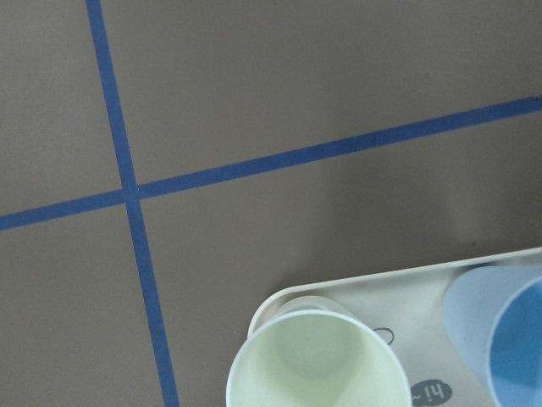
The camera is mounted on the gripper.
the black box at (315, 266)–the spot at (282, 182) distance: not visible
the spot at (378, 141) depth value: 25.0 cm
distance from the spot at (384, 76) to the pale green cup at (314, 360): 18.5 cm
